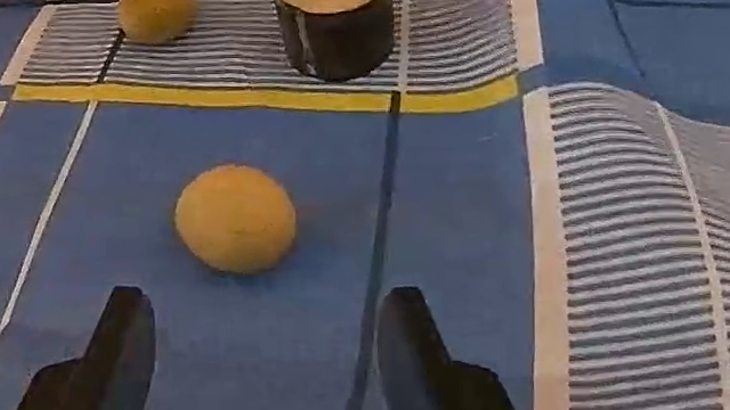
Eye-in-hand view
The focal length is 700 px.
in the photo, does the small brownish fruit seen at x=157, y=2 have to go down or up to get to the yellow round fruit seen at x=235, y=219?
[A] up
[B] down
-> B
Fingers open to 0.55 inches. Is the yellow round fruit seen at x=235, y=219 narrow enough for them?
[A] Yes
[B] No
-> B
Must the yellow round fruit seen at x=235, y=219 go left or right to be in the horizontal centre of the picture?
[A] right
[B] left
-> A
